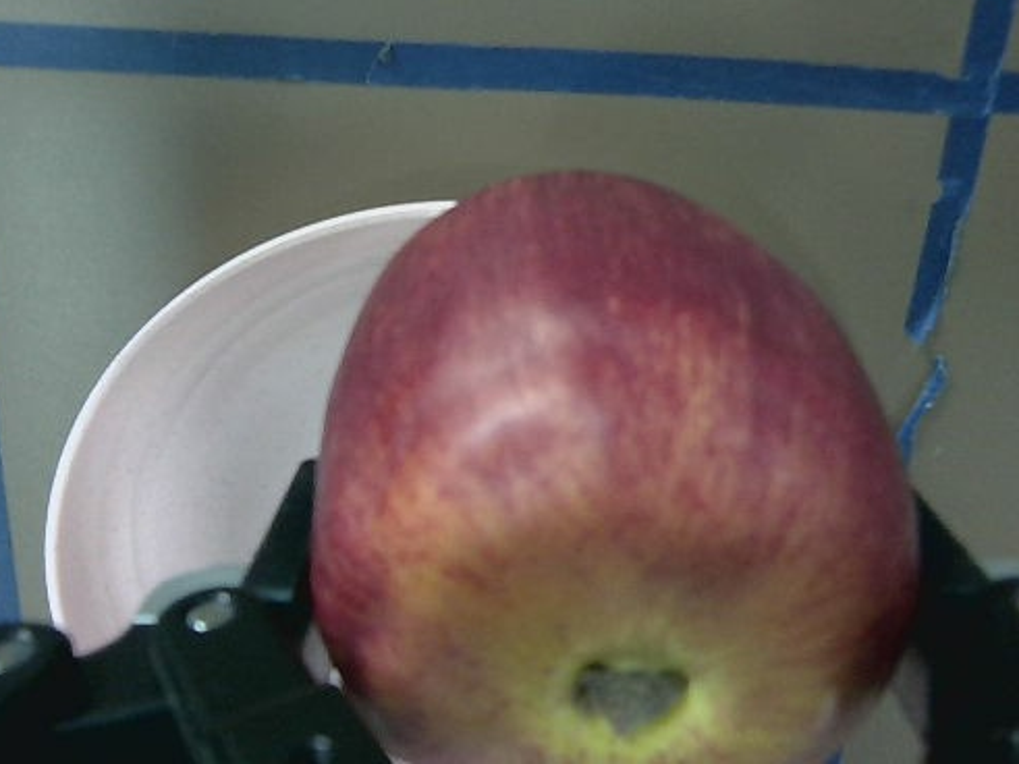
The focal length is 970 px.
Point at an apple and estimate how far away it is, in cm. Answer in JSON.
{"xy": [613, 534], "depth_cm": 9.0}
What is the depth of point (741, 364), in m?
0.10
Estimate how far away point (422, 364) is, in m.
0.10
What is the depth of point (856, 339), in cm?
24.7
